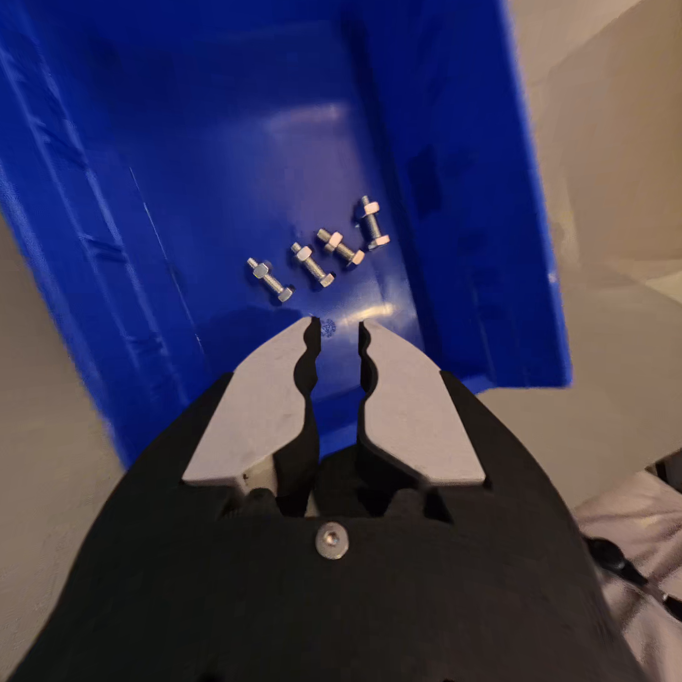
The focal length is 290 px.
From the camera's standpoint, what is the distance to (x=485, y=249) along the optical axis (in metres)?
0.17

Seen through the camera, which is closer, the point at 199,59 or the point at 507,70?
the point at 507,70

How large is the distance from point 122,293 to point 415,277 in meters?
0.20

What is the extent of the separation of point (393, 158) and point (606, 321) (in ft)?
0.87

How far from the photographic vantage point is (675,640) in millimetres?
257

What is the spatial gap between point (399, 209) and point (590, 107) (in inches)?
8.21

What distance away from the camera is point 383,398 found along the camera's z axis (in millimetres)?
84

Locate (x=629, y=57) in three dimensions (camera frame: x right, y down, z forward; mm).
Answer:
(263, -259, 261)

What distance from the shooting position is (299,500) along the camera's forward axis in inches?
9.10

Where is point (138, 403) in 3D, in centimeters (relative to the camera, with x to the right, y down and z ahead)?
(-8.9, 2.8, 12.6)

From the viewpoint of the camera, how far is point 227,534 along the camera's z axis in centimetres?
5.1

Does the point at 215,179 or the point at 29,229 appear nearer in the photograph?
the point at 29,229

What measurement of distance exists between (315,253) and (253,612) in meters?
0.21

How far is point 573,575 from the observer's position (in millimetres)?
49

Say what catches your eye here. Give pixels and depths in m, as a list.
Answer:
- blue bin (206,155): 0.197 m

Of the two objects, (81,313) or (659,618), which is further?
(659,618)

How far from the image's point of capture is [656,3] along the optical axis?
260 millimetres

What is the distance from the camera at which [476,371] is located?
0.21 metres
